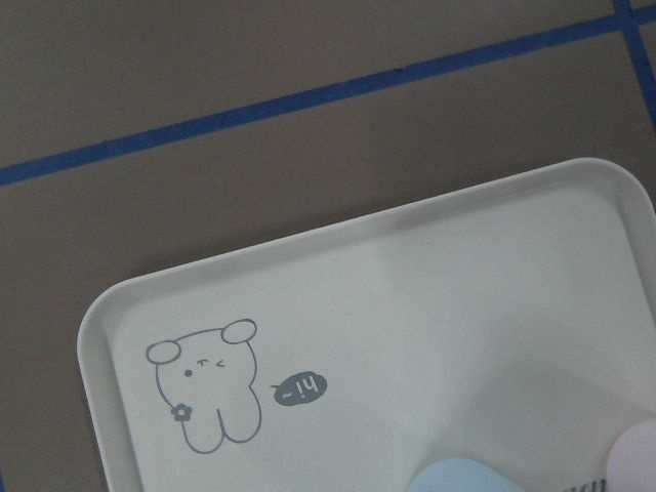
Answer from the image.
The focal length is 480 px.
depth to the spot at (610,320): 10.2 inches.
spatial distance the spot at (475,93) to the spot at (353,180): 3.3 inches.
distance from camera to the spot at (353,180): 10.4 inches.
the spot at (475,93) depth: 10.6 inches.
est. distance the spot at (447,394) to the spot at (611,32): 8.9 inches.
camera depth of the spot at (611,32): 10.7 inches.
